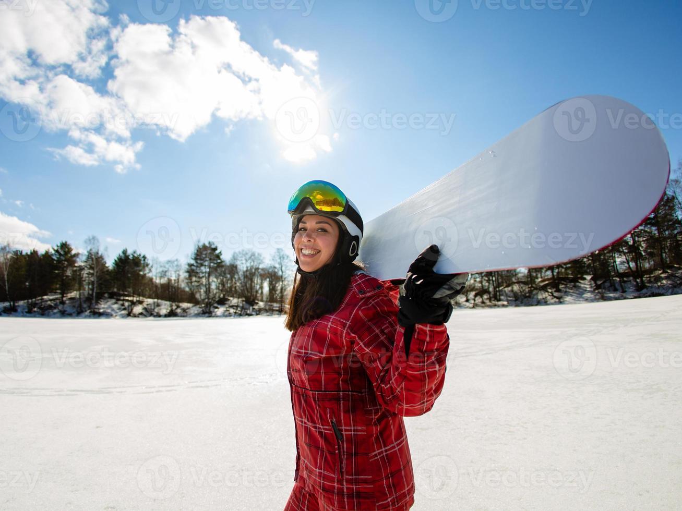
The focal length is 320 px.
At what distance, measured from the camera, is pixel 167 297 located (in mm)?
44122

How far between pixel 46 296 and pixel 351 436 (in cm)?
4867

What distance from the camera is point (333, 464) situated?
3.37 ft

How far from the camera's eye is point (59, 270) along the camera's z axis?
1418 inches

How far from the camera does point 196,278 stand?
41.9m

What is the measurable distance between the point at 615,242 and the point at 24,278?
49859 mm

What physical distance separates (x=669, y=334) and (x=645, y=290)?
88.3 ft

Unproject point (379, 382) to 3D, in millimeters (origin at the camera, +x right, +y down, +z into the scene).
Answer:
(118, 388, 981)

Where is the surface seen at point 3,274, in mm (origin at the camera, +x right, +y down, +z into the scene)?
(-38073, 2107, 35292)

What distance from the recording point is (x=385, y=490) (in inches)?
39.3

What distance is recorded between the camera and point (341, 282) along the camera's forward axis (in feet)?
4.01

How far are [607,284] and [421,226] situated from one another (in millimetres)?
36818

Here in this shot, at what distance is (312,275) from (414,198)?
2.04ft

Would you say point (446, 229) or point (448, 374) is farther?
point (448, 374)

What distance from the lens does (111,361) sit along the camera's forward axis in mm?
5715

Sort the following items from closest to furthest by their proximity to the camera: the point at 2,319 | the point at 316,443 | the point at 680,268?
the point at 316,443 → the point at 2,319 → the point at 680,268

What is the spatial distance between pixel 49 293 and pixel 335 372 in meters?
50.0

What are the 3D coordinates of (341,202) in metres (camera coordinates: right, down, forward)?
(0.00, -0.23, 1.40)

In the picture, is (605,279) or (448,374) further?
(605,279)

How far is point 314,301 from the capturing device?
1.18 metres

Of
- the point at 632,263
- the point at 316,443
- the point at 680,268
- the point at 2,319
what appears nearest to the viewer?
the point at 316,443

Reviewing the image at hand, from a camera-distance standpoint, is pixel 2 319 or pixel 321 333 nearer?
pixel 321 333

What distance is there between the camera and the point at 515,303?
31612 millimetres
